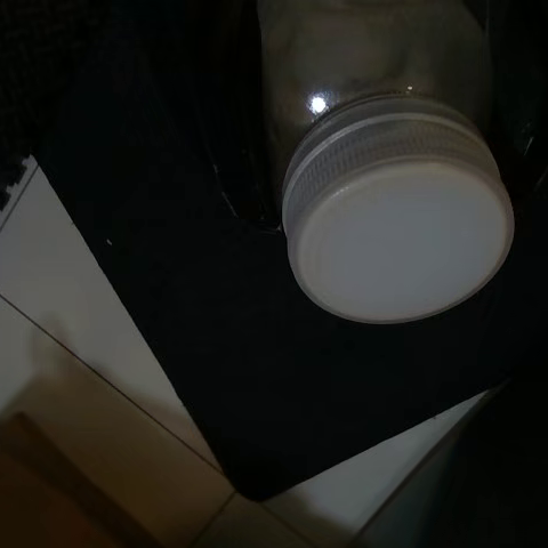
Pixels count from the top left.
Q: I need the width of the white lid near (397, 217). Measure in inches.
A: The white lid near (397, 217): about 1.3 in.
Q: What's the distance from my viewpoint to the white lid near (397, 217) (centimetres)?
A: About 6.4 cm.
